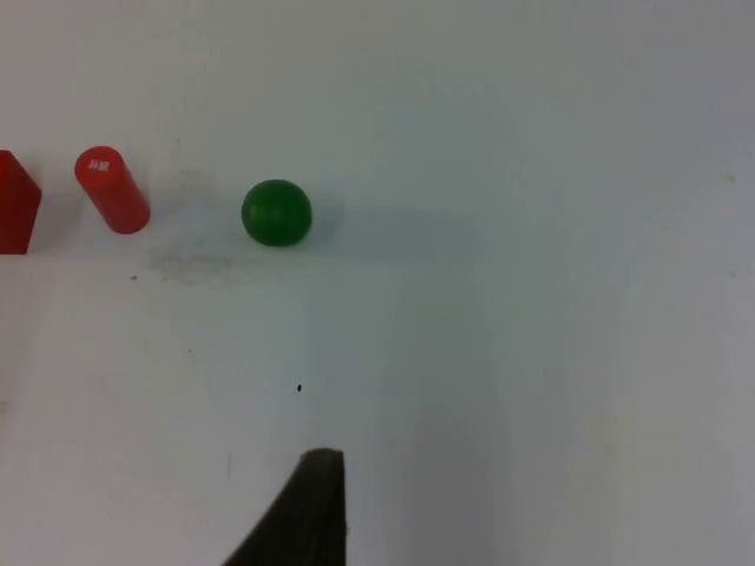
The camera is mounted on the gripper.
Q: I need the length of the cylinder @ <103, 176>.
a. 1.7 cm
b. 3.3 cm
c. 12.4 cm
d. 6.3 cm
A: d
Q: Estimate the cylinder @ <103, 176>'s real width, not how big it looks in the image.
a. 4.6 cm
b. 2.7 cm
A: b
Q: Please report the distance between the lens and the cylinder @ <103, 176>.
a. 153.8 cm
b. 22.5 cm
c. 42.7 cm
d. 81.0 cm
A: c
